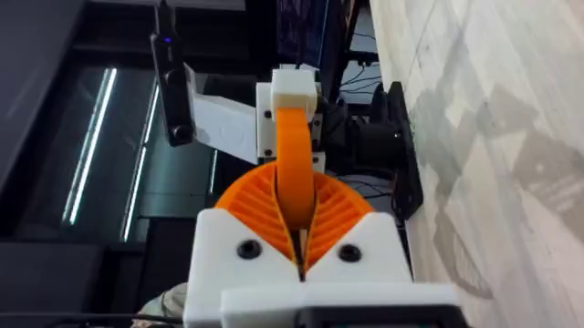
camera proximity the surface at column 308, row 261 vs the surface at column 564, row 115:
the surface at column 308, row 261
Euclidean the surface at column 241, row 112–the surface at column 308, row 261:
21.8 cm
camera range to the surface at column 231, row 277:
12.8 cm
